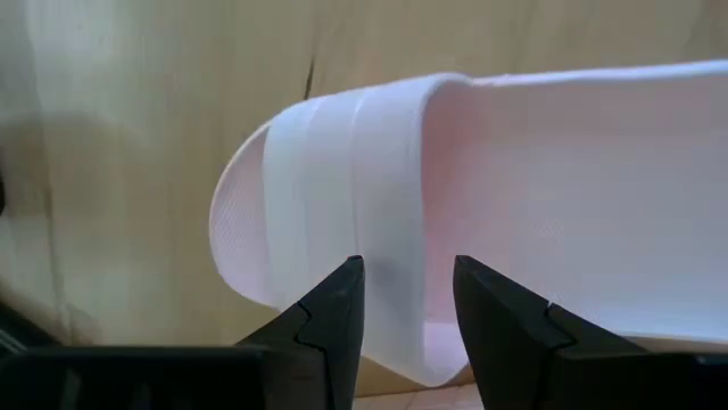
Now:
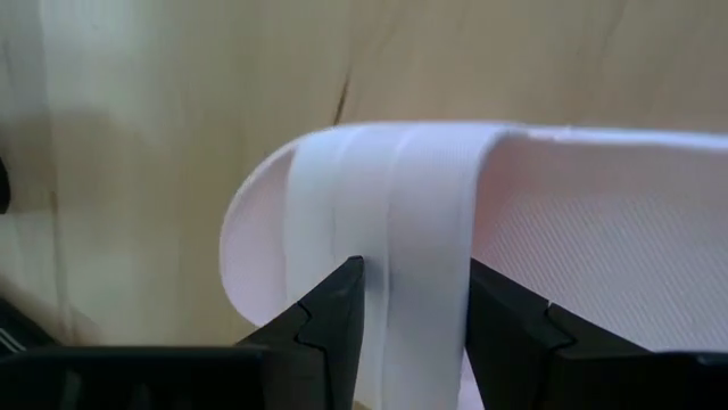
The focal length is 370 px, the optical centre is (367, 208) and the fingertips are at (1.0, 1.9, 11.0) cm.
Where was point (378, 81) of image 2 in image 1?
[339, 58]
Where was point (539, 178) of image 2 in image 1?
[481, 124]
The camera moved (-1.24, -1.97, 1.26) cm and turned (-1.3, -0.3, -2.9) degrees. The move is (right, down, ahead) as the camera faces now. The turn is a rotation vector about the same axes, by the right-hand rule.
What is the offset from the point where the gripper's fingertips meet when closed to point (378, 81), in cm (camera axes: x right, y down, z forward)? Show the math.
In image 1: (339, 58)
Lens distortion: small
Corrected for the turn = (339, 58) rotated by (1.3, 0.3, 2.9) degrees = (349, 47)
Shift in y = 47 - 81 = -34 px
Pixels from centre = 47 - 208 = -161 px
Depth = (focal length * move down - pixels from centre * move ahead) / shift = (370 * (-1.97) - (-161) * 1.26) / (-34) = (-728.9 - (-202.86)) / (-34) = -526.04 / (-34) = 15.5 cm
Right of the camera = (x - centre x) * depth / focal length = (378 - 367) * 15.5 / 370 = 0.5 cm
Down from the camera = (y - centre y) * depth / focal length = (81 - 208) * 15.5 / 370 = -5.3 cm
From the fingertips = (right, down, depth) - fingertips = (0.5, -5.3, 15.5) - (1.0, 1.9, 11.0) = (-0.5, -7.2, 4.5) cm
Between the fingers? no
